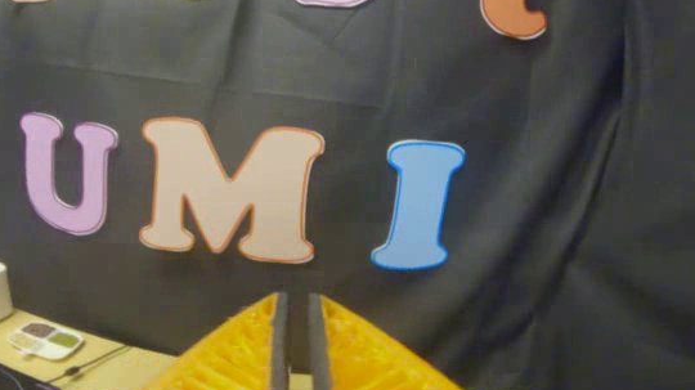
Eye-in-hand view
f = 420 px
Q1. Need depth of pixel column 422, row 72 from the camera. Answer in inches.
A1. 31.6 in from the camera.

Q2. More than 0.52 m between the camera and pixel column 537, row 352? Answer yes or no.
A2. yes

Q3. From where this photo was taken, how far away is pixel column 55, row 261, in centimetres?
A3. Pixel column 55, row 261 sits about 81.9 cm away.

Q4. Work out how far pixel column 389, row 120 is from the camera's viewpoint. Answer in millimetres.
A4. 817 mm, roughly.

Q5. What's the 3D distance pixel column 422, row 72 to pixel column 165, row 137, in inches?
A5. My estimate is 21.9 in.

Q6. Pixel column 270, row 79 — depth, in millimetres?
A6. 785 mm.

